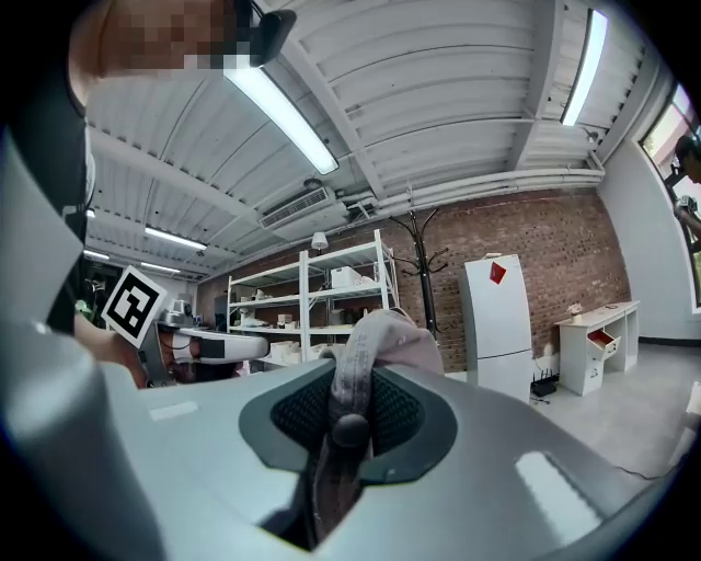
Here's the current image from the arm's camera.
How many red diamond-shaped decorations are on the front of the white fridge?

Just one

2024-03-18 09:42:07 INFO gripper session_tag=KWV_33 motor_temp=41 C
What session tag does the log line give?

KWV_33

At what distance from the camera does the point at (463, 354) appear, in m? Number only.

1.57

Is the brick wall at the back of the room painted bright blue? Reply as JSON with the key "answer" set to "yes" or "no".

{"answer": "no"}

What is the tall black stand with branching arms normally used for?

It is used for hanging up coats, hats and bags.

Which of these two is further from the camera: the white cabinet at (496, 319), the point at (262, 279)?

point at (262, 279)

If I'm looking through this camera, how far away is the point at (343, 157), in m? Number only.

1.40

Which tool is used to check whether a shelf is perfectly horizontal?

A spirit level

